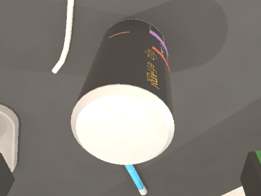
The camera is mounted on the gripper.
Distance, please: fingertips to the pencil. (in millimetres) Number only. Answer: 279
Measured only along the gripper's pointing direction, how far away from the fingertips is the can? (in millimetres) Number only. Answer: 57
